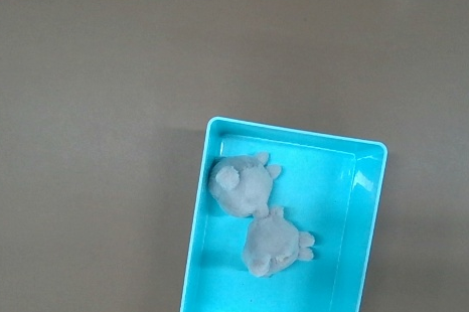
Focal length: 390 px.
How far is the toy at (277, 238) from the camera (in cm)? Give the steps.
Real span: about 8.6 cm
Endpoints: (242, 252), (298, 231)
Apparent span = sqrt((298 - 242)^2 + (252 - 231)^2) = 60 px
Distance = focal length * real span / apparent span = 390 * 8.6 / 60 = 55.9 cm
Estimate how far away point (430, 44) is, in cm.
60.9
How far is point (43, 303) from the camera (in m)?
0.62
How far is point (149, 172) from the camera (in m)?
0.61
